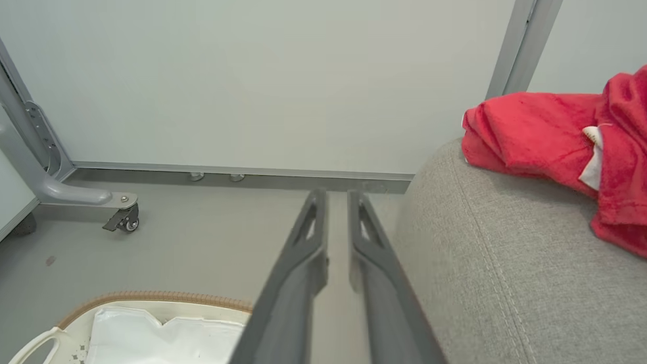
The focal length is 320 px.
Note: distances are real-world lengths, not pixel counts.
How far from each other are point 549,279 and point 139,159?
83.1 centimetres

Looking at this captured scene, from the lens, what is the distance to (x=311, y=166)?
30.03 inches

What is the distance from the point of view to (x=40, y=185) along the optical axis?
25.95 inches

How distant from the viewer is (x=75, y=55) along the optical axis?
62.0 centimetres

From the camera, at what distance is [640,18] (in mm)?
515

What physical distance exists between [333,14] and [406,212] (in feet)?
1.21

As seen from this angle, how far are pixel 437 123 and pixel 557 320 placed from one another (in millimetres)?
519

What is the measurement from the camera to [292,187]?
2.751 feet

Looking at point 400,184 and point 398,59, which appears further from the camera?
point 400,184

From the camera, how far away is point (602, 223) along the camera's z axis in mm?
239

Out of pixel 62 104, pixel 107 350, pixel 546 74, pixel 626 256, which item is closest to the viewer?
pixel 626 256

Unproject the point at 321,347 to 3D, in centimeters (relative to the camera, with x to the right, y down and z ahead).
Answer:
(-0.2, 26.6, 52.4)

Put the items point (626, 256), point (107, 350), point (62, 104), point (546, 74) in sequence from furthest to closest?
point (62, 104) → point (546, 74) → point (107, 350) → point (626, 256)

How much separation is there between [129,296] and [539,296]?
46.6 cm

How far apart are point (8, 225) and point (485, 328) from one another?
2.740 ft

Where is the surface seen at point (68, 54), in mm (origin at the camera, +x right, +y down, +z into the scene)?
(-508, -253, 619)

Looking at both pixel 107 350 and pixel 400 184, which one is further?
pixel 400 184

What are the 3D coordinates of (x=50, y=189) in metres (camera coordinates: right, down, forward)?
(-0.576, 0.017, 0.668)

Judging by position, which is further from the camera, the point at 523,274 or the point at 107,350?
the point at 107,350

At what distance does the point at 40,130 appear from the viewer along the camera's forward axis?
0.71m

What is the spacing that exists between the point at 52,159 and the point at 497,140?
3.073 feet

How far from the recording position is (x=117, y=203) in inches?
27.14

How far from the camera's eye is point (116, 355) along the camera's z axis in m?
0.44
